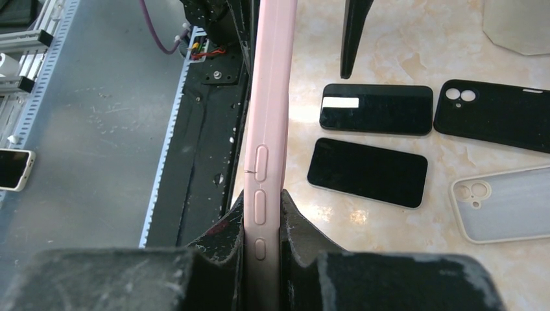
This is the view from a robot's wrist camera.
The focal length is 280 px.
The camera sees the black case at <493, 115> at a depth of 35 centimeters.
Relative to the camera, the spot at <173, 155> is deeper than the spot at <272, 19> by 37 centimeters.
The camera is separated from the spot at <377, 30> by 43 centimeters.
The range offset of the spot at <411, 177> beyond the side buttons at <261, 214> is 26 centimeters.
When the spot at <310, 181> and the spot at <184, 105> are compared by distance to the camera, the closer is the spot at <310, 181>.
The depth at the spot at <447, 197> is 34 centimeters.
The Euclidean distance from the spot at <184, 105> to the side buttons at <261, 214> measures 44 centimeters.
